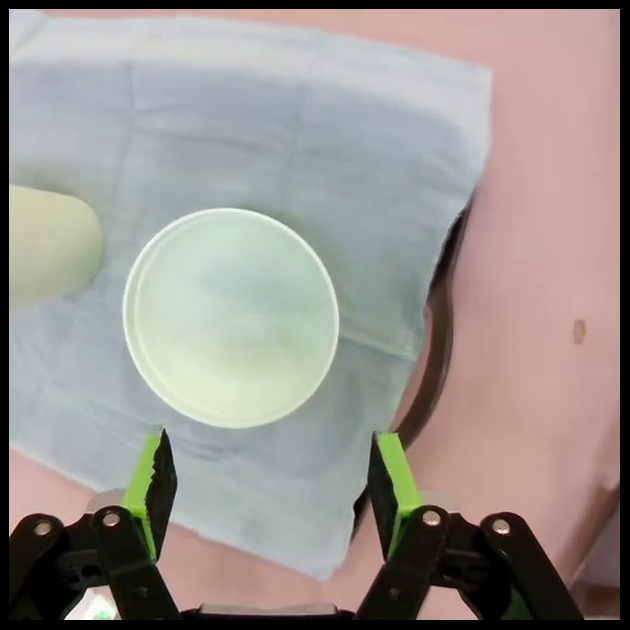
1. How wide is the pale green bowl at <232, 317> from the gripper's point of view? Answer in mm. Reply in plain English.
Around 115 mm, I'd say.
